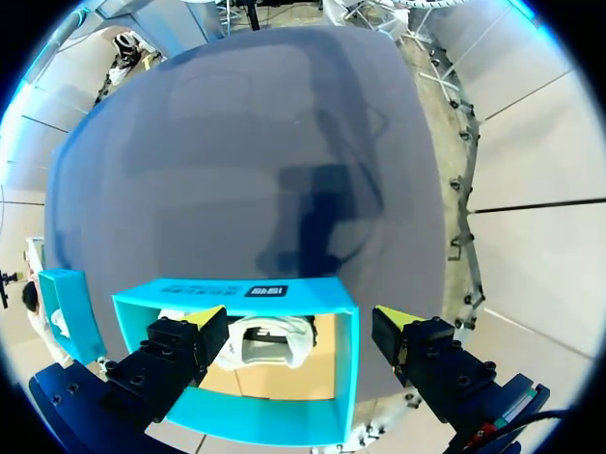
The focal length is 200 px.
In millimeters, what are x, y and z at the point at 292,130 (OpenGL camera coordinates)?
(-19, 179, -350)

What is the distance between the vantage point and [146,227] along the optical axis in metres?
0.35

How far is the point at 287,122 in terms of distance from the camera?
0.35m

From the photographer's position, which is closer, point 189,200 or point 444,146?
point 189,200

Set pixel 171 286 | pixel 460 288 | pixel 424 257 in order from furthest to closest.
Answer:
1. pixel 460 288
2. pixel 424 257
3. pixel 171 286

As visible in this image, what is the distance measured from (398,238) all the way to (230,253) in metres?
0.30

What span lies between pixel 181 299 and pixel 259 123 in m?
0.33

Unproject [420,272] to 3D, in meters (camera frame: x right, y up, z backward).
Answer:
(0.227, -0.086, -0.341)

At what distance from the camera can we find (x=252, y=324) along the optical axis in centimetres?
25.3

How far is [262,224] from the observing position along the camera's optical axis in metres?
0.35

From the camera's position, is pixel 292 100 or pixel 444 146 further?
pixel 444 146

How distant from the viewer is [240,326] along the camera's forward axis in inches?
9.74

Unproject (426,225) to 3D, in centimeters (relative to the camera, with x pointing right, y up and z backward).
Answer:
(23.7, 0.5, -34.3)

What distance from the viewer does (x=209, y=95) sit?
354mm

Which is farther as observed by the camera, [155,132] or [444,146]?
[444,146]

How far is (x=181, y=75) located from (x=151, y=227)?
404 millimetres

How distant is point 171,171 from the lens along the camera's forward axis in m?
0.35

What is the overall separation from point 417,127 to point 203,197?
45.7cm

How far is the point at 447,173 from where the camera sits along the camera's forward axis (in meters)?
1.10

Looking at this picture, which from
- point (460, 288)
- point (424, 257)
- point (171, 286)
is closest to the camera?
point (171, 286)

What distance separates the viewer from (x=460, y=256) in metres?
1.09

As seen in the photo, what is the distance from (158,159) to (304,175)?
328 mm

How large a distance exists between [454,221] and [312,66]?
4.173 ft
